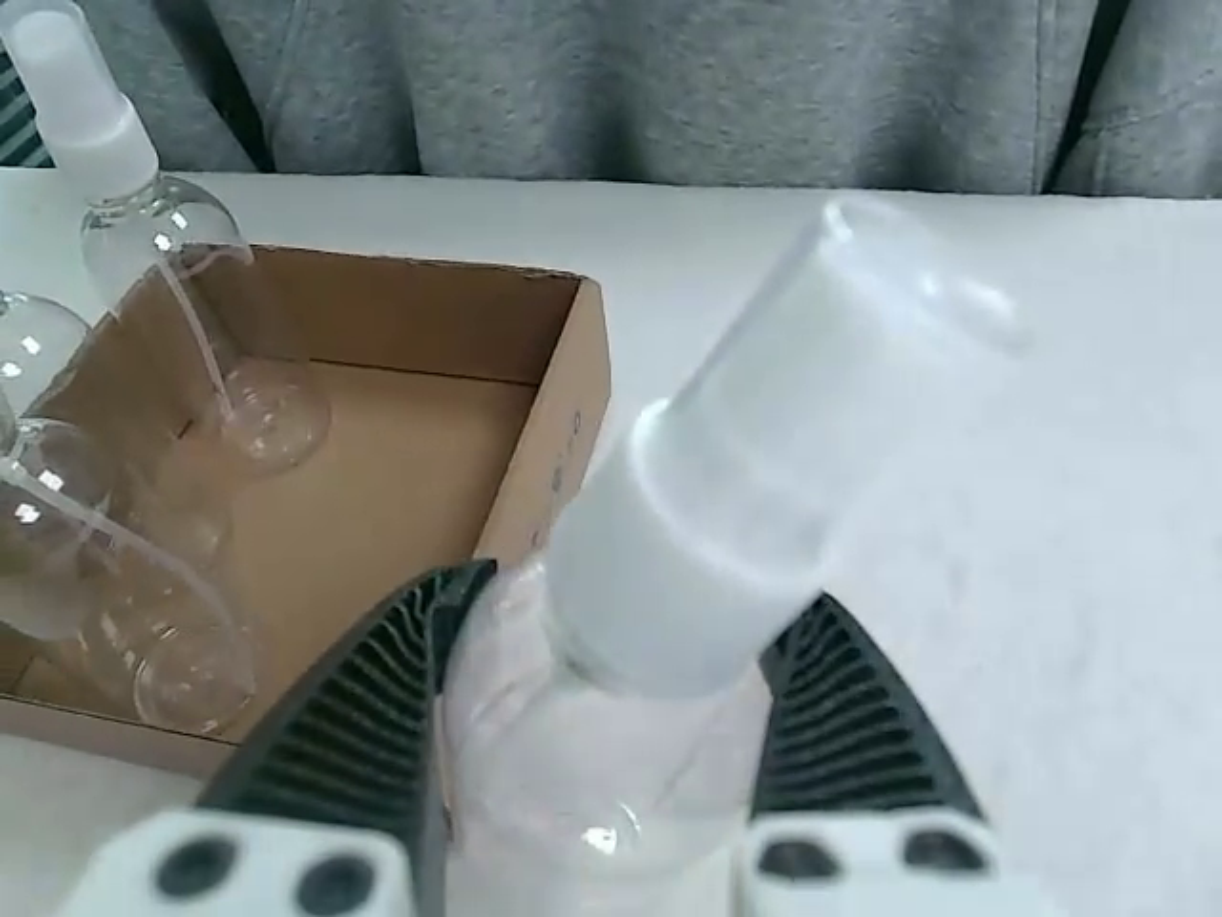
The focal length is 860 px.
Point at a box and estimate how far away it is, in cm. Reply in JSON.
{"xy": [464, 373], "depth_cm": 32.8}
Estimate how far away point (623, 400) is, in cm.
32.0
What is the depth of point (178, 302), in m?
0.256
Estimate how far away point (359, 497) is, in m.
0.300
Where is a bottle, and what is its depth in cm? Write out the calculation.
Pixel: (167, 253)
Edge pixels: (92, 273), (209, 195)
Span in the image = sqrt((209 - 92)**2 + (273 - 195)**2) = 141 px
Actual span ~ 3.9 cm
Distance = focal length * actual span / span in the image = 860 * 3.9 / 141 = 23.8 cm
